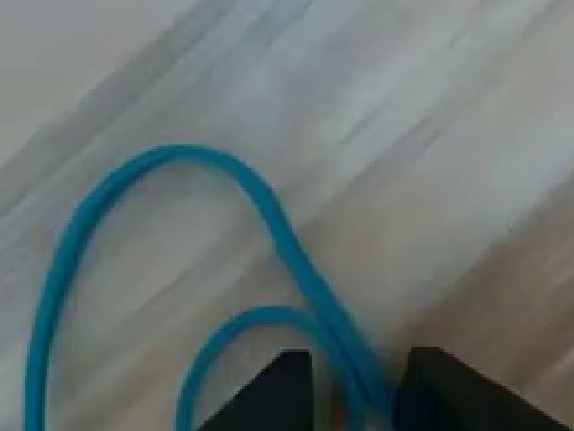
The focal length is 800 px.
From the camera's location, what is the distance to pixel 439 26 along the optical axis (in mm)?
101

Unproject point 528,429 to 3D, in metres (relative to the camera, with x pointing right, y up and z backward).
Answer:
(0.024, -0.021, -0.079)

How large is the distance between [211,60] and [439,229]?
3.6 cm

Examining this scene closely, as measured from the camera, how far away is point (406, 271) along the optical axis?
10.1 centimetres

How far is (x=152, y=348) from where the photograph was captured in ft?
0.34

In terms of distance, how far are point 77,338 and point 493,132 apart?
0.196 feet

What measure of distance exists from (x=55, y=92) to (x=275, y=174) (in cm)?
3.1

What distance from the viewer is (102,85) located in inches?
4.18

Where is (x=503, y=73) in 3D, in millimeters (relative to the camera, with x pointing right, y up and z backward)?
(27, 18, -100)

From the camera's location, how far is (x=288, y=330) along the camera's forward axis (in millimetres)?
102

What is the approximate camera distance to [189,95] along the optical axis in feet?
0.34

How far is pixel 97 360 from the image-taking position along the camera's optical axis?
105 millimetres

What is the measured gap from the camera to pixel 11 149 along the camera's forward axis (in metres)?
0.11

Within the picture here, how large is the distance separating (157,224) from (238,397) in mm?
28

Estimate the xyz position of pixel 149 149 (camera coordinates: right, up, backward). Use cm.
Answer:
(-1.8, 0.8, -10.5)

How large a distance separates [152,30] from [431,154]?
1.56 inches

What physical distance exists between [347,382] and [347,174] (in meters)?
0.03

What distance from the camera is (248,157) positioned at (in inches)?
4.07
